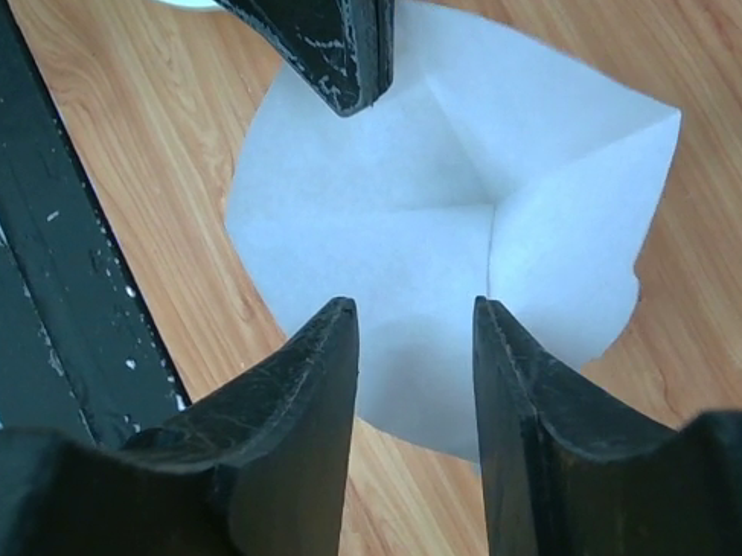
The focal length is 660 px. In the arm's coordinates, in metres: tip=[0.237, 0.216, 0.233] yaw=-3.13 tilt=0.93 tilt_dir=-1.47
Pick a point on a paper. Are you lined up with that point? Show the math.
Paper: pixel (463, 194)
Spot straight below the gripper: (403, 310)
Gap right in the image: about 0.015 m
Gap up in the image: about 0.031 m
Image right, in the arm's axes = (cos(yaw), sin(yaw)) = (cos(-3.13), sin(-3.13)) = (-1.000, -0.012)
Image up, in the arm's axes = (-sin(yaw), cos(yaw)) = (0.012, -1.000)
Move = gap right * image right + gap up * image up = 0.015 * (-1.000, -0.012) + 0.031 * (0.012, -1.000) = (-0.015, -0.031) m
New position = tip + move = (0.237, 0.216) + (-0.015, -0.031) = (0.222, 0.185) m
Distance to move = sqrt((-0.015)^2 + (-0.031)^2) = 0.034 m
Lined up (within 0.02 m)? 0.034 >= 0.02, so no
